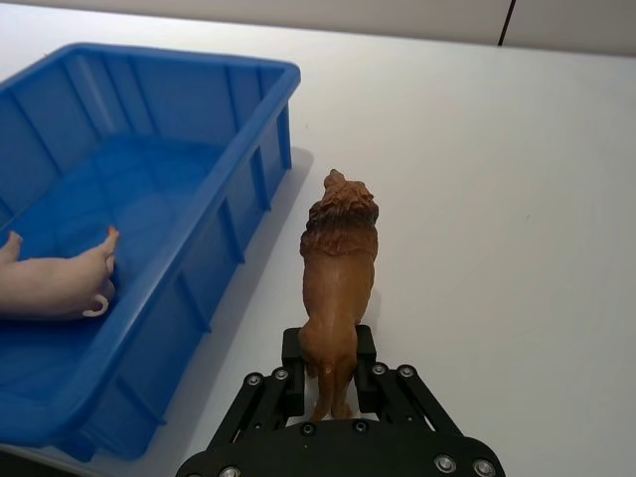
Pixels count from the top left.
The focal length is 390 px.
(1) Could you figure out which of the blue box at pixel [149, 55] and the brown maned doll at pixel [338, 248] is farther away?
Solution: blue box
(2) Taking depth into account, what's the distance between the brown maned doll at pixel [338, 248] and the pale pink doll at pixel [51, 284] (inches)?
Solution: 5.4
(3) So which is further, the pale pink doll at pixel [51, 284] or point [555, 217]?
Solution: point [555, 217]
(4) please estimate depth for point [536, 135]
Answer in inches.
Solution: 12.8
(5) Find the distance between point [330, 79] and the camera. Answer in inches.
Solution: 15.7
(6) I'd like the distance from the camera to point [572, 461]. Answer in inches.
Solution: 6.5
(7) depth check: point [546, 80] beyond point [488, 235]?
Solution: Yes
